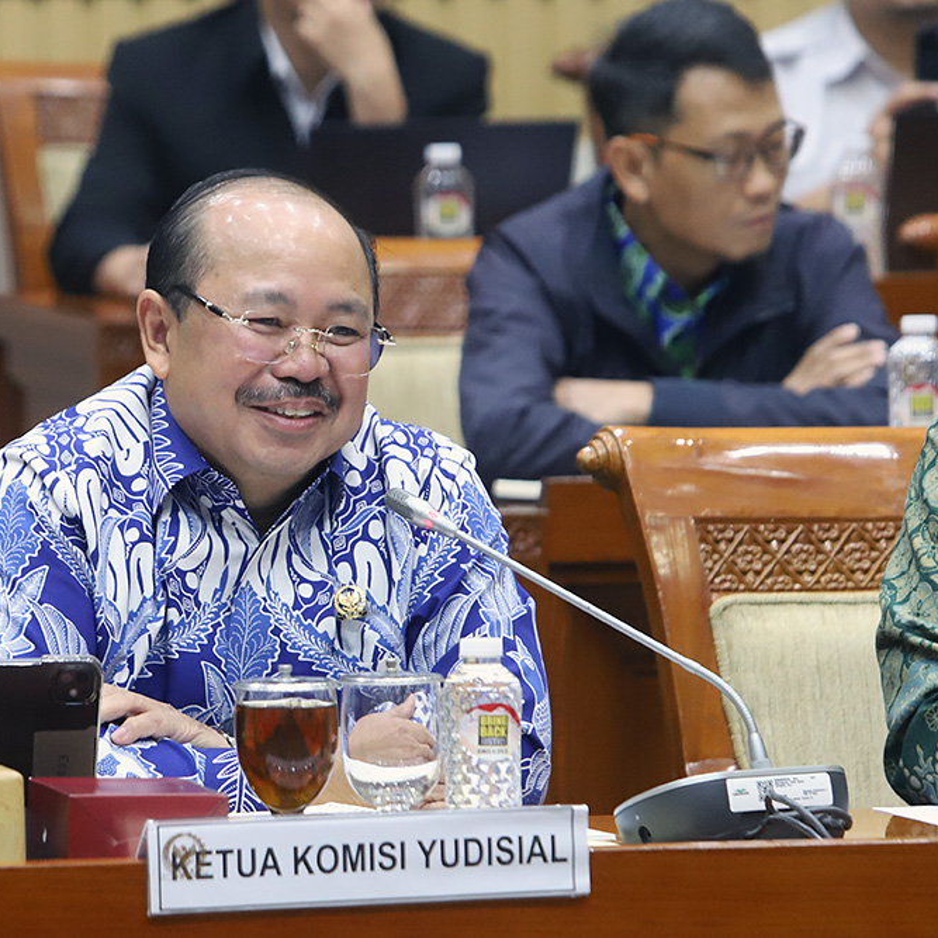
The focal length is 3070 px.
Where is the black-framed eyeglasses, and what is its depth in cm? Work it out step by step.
Location: (287, 339)
Endpoints: (175, 288), (380, 356)
Apparent size = sqrt((380 - 175)**2 + (356 - 288)**2) = 216 px
Real size ~ 17.8 cm
Distance = focal length * real size / apparent size = 3070 * 17.8 / 216 = 253.0 cm
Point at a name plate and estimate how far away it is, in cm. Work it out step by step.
Location: (367, 859)
Endpoints: (148, 864), (587, 851)
Apparent size = sqrt((587 - 148)**2 + (864 - 851)**2) = 439 px
Real size ~ 26.2 cm
Distance = focal length * real size / apparent size = 3070 * 26.2 / 439 = 183.2 cm
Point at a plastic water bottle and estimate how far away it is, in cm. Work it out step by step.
Location: (483, 729)
Endpoints: (480, 636), (484, 806)
Apparent size = sqrt((484 - 480)**2 + (806 - 636)**2) = 170 px
Real size ~ 11.7 cm
Distance = focal length * real size / apparent size = 3070 * 11.7 / 170 = 211.3 cm
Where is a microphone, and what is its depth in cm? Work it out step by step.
Location: (695, 791)
Endpoints: (391, 487), (838, 833)
Apparent size = sqrt((838 - 391)**2 + (833 - 487)**2) = 565 px
Real size ~ 37.0 cm
Distance = focal length * real size / apparent size = 3070 * 37.0 / 565 = 201.0 cm
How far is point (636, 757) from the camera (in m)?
3.040
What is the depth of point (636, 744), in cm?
303.8
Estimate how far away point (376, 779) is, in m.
2.028
